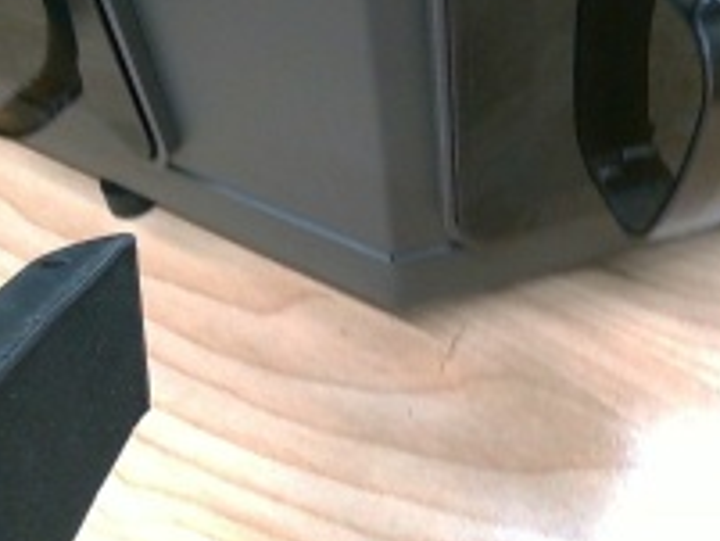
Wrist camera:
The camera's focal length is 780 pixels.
### Point to the dark grey dispenser stand.
(342, 23)

### nearer the camera? the point at (259, 274) or the point at (198, 532)
point at (198, 532)

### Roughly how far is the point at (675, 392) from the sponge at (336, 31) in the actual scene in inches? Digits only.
Sponge not found

### how far is it the point at (152, 91) to the point at (370, 474)
In inches, please. Digits only.
3.8

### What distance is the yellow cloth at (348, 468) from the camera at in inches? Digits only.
Not in this picture

